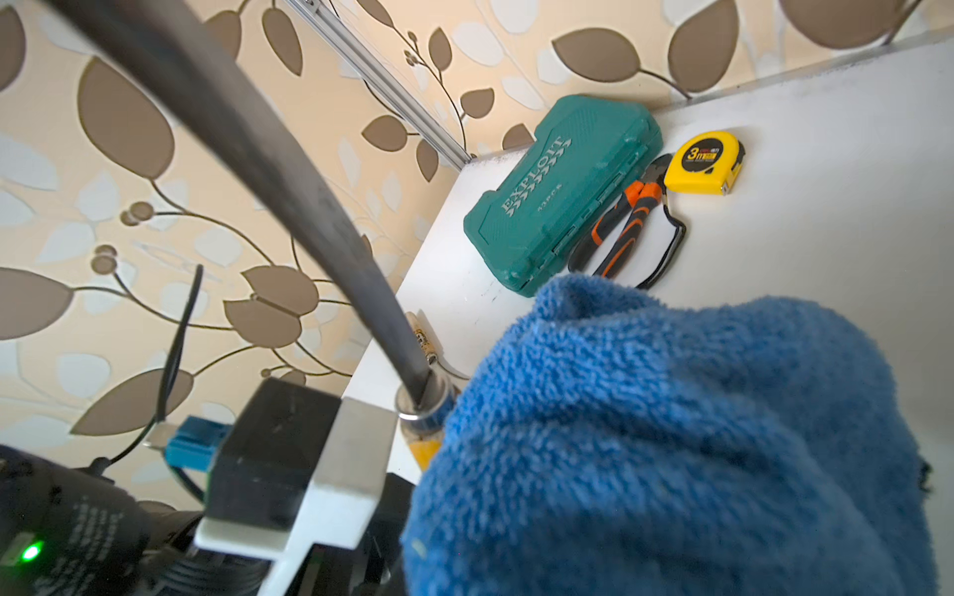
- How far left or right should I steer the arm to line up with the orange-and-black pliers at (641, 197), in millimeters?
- right: 162 mm
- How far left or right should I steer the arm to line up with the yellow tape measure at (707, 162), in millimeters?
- right: 203 mm
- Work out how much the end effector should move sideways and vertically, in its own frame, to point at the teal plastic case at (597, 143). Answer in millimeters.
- right: 125 mm / up: 59 mm
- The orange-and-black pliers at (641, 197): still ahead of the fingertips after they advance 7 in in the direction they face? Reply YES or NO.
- YES
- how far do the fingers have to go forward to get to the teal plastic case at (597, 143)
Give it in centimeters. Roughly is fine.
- 35 cm
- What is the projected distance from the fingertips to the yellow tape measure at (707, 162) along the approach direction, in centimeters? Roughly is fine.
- 26 cm
